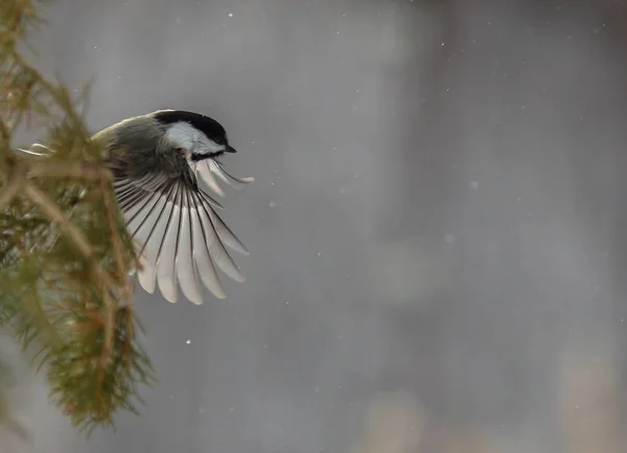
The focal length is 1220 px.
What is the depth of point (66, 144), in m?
0.29
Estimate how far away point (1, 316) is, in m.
0.29
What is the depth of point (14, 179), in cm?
27.8
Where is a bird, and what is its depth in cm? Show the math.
Location: (172, 199)
Opposite edges: (145, 115), (202, 301)
Span in pixels = √((202 - 145)² + (301 - 115)²) = 195 px
True span ≈ 6.7 cm
Depth = focal length × true span / span in pixels = 1220 × 6.7 / 195 = 41.9 cm
